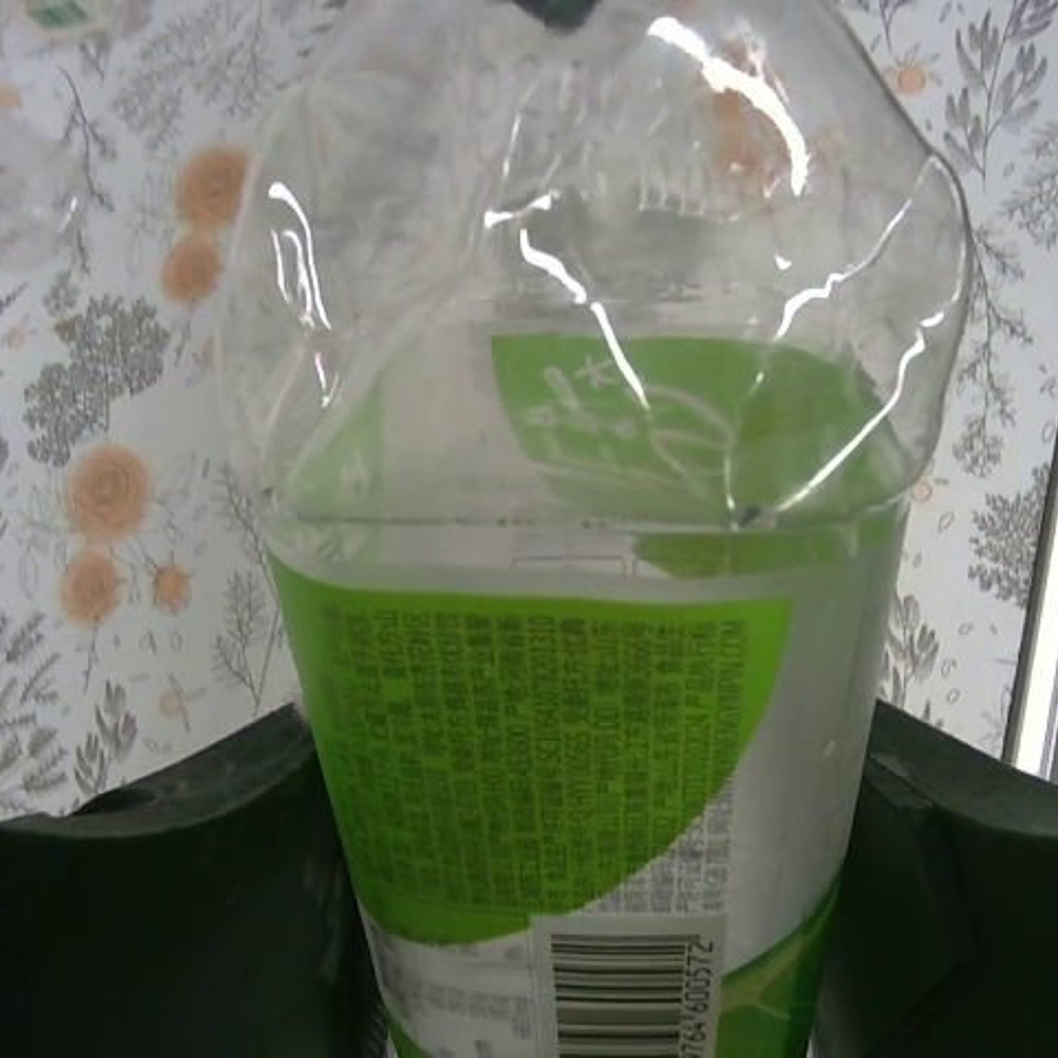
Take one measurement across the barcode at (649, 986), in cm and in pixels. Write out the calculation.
Actual size ≈ 1.6 cm
Endpoints: (541, 986), (717, 986)
Apparent size = 717 - 541 = 176 px
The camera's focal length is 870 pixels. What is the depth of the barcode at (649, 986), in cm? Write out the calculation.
Distance from the camera = focal length · actual size / apparent size = 870 · 1.6 / 176 = 7.9 cm
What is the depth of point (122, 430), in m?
0.380
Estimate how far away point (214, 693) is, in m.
0.355
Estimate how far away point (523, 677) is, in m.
0.064
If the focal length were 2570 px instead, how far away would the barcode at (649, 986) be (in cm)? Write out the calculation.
Distance from the camera = focal length · actual size / apparent size = 2570 · 1.6 / 176 = 23.4 cm
